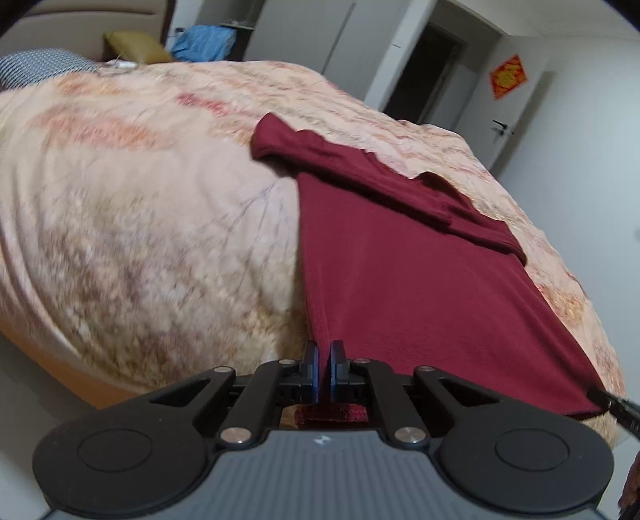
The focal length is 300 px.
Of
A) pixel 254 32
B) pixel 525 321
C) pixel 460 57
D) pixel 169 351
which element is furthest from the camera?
pixel 460 57

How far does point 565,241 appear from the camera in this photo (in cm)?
157.8

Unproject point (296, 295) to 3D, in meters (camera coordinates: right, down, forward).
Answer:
(-0.023, 0.015, 0.241)

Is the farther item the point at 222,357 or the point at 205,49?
the point at 205,49

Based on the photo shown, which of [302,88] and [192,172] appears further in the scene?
[302,88]

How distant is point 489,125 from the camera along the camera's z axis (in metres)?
2.133

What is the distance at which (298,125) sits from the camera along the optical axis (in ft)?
1.886

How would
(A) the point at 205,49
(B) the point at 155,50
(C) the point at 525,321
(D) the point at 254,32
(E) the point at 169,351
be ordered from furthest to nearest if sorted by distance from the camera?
1. (D) the point at 254,32
2. (A) the point at 205,49
3. (B) the point at 155,50
4. (C) the point at 525,321
5. (E) the point at 169,351

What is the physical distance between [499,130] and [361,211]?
2506 millimetres

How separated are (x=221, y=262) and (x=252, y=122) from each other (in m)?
0.372

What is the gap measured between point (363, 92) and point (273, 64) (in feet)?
5.019

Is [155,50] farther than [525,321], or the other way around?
[155,50]

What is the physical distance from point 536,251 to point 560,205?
66.11 inches

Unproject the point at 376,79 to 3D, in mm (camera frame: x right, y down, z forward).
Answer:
(514, -1972, 2451)

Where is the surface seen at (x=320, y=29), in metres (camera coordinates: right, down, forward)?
(-0.039, -2.393, 2.128)

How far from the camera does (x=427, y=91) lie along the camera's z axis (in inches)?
144.89

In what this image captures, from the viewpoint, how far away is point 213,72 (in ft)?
2.992

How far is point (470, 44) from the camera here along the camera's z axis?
2.865 meters

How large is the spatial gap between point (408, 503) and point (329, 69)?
3.153 meters

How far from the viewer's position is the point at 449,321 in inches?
10.18

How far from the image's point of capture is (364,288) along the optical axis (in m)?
0.246

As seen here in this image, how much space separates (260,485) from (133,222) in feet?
0.820

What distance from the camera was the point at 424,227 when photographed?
0.397m
